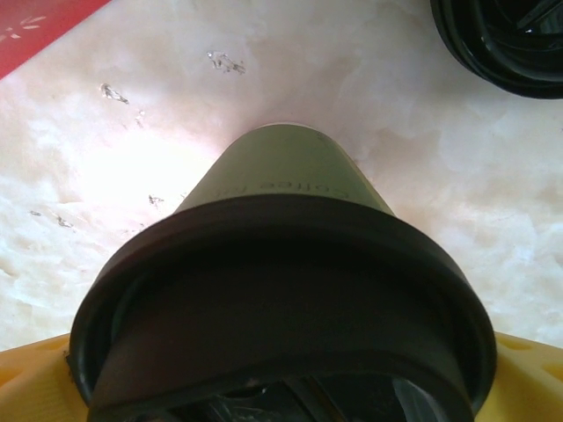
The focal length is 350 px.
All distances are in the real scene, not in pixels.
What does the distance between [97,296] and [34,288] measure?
191 mm

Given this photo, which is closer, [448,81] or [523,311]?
[448,81]

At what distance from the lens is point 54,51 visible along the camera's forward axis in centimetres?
14.3

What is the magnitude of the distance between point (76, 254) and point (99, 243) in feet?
0.059

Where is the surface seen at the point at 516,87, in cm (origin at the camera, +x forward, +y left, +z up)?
(11.8, -8.1, 4.4)

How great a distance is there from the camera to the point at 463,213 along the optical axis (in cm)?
17.4

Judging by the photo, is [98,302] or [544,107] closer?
[98,302]

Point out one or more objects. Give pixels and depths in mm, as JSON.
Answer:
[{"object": "black lid", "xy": [281, 255], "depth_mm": 60}]

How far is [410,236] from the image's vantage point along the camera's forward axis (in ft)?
0.203

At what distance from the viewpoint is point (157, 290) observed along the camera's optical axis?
0.208ft

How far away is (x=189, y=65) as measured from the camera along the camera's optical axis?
14.4 centimetres

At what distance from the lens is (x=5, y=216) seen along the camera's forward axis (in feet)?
0.609

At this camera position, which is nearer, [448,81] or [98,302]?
[98,302]

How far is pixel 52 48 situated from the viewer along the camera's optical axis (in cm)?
14.3

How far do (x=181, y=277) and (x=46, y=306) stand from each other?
8.29 inches

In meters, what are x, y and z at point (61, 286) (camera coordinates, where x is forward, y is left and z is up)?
(0.210, 0.135, -0.044)

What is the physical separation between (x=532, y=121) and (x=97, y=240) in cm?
22.3

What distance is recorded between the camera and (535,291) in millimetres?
197
